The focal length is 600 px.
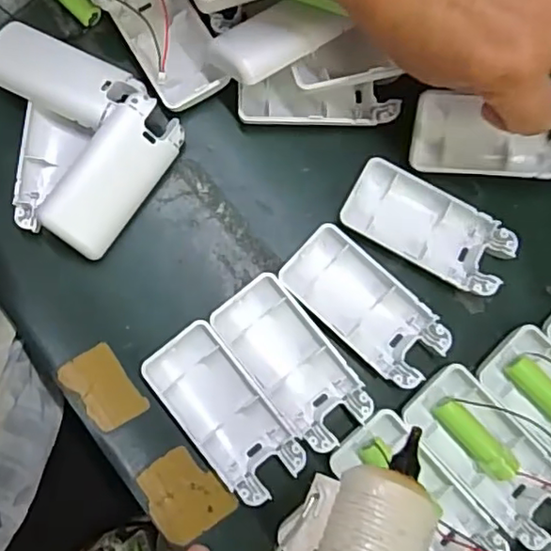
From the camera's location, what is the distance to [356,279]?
352mm

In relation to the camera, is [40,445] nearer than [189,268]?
No

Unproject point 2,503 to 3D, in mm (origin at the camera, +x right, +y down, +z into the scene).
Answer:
(-176, 145, 370)

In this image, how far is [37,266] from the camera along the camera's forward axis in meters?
0.337

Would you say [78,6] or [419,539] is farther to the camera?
[78,6]

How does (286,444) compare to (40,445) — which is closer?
(286,444)

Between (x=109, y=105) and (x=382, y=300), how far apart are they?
0.626ft

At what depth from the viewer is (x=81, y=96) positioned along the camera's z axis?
1.083ft

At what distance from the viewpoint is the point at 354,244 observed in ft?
1.146

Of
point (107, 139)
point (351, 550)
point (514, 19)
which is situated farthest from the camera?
point (107, 139)

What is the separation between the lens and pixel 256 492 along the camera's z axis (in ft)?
1.057

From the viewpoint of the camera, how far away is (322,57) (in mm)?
348

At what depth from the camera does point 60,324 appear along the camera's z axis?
333 mm

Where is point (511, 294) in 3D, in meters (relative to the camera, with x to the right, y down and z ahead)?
(0.132, 0.010, 0.369)

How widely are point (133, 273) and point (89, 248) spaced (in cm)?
3.0

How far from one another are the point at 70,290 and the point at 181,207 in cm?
8.1

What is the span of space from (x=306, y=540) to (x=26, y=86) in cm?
27.7

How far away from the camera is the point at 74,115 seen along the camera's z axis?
1.087 ft

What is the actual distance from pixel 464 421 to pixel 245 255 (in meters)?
0.146

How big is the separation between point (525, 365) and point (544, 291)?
0.163ft

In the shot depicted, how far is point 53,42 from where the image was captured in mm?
344

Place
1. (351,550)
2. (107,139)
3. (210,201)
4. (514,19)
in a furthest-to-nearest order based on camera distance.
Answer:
(210,201), (107,139), (514,19), (351,550)

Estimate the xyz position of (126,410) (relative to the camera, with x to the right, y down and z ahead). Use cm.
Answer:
(-8.5, 7.5, 33.1)
